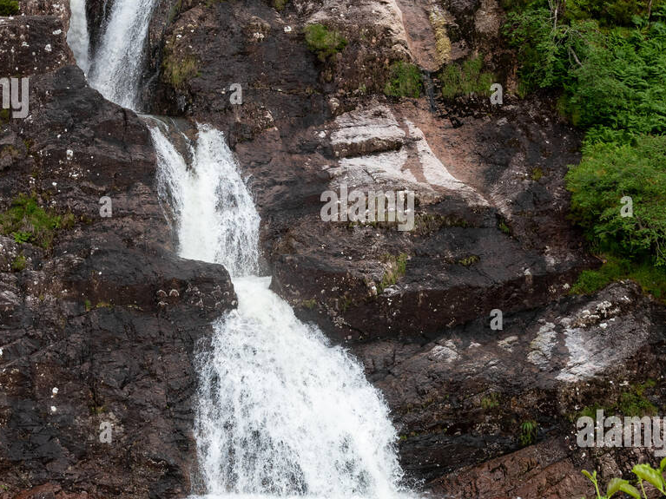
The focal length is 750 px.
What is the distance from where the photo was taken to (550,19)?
2627 centimetres

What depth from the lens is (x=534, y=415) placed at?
19.0 meters

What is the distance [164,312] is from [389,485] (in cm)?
715

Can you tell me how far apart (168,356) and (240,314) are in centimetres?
212

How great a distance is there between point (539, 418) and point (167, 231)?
11.1 meters

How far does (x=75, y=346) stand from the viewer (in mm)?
18955

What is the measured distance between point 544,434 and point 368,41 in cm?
1427

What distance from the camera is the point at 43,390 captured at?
18499mm

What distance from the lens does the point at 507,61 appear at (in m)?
26.3

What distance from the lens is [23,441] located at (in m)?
17.9

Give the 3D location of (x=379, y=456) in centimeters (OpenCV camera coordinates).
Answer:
(115, 512, 1868)

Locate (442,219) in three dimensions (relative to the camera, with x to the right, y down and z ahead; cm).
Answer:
(320, -86, 2186)

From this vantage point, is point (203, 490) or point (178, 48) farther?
point (178, 48)

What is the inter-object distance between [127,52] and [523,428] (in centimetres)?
1789

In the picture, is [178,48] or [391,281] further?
[178,48]

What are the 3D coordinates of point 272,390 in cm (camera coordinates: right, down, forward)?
(-153, 360, 1930)

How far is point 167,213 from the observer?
2133cm

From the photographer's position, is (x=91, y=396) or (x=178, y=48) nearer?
(x=91, y=396)

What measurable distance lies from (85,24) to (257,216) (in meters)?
12.2

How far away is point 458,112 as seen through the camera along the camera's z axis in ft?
83.5

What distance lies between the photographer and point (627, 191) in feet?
69.6
